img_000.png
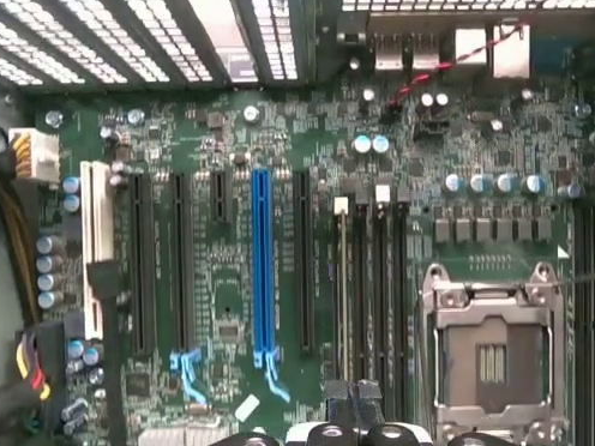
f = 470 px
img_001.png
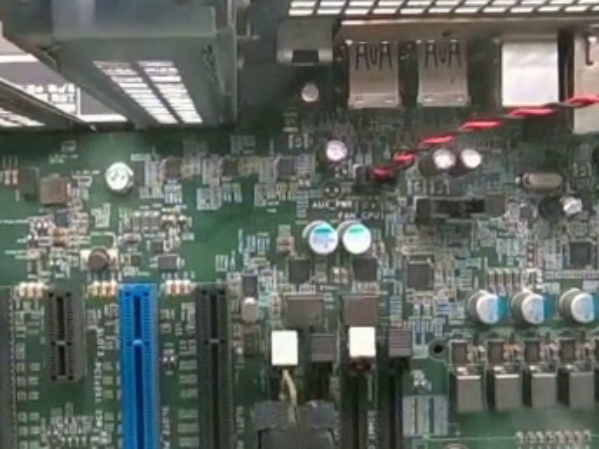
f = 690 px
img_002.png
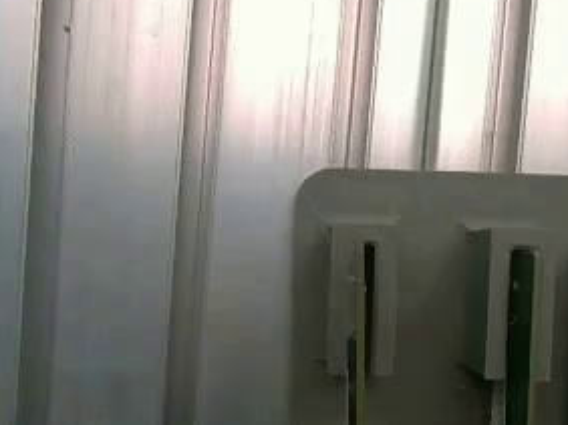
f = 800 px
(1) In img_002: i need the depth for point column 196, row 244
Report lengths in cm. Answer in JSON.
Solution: {"value_cm": 21.2}
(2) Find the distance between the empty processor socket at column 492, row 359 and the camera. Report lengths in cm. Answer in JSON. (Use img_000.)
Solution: {"value_cm": 23.5}
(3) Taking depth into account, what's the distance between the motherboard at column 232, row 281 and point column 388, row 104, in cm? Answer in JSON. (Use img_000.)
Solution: {"value_cm": 11.8}
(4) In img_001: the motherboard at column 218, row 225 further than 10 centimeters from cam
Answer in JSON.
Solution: {"value": true}
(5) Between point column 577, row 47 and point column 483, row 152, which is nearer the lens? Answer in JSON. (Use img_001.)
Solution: {"value": "point column 577, row 47"}
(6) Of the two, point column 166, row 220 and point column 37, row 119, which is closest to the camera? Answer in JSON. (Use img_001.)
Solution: {"value": "point column 37, row 119"}
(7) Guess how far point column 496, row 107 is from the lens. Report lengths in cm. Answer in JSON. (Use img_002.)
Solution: {"value_cm": 21.1}
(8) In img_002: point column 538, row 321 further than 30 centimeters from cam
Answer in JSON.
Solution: {"value": false}
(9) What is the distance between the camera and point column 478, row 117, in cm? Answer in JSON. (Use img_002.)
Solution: {"value_cm": 21.0}
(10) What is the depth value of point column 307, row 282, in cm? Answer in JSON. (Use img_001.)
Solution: {"value_cm": 19.6}
